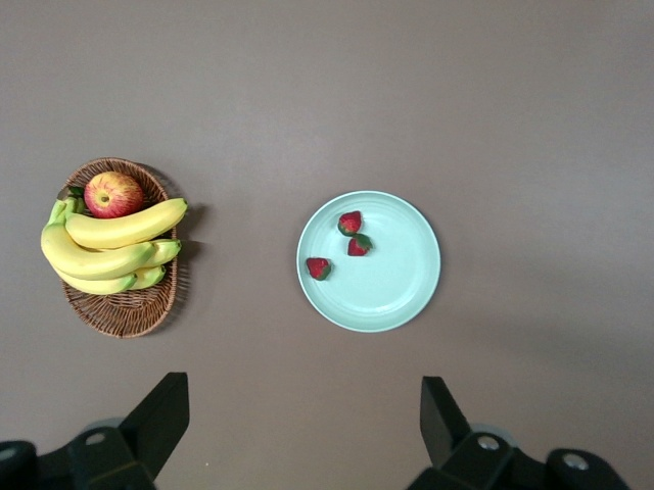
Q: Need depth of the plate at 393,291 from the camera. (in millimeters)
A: ~572 millimeters
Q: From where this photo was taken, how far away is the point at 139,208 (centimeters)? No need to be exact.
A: ~59 centimeters
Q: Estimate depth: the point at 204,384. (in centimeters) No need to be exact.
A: ~65 centimeters
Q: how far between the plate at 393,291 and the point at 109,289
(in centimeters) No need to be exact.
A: ~41 centimeters
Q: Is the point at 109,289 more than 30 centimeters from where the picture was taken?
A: yes
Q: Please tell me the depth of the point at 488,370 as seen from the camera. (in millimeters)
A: ~571 millimeters
